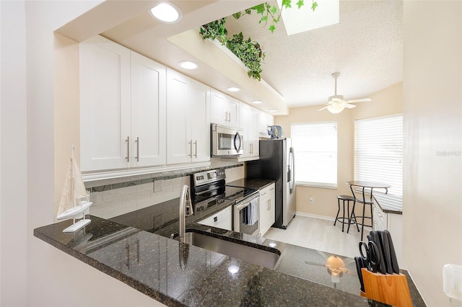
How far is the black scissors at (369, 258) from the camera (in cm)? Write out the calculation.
Opposite edges: (369, 240), (375, 272)
Physical span across the line of sight ≈ 9.8 cm
Apparent span = sqrt((375 - 369)^2 + (272 - 240)^2) = 33 px
Focal length ≈ 200 px
Depth = focal length * physical span / apparent span = 200 * 9.8 / 33 = 59.4 cm
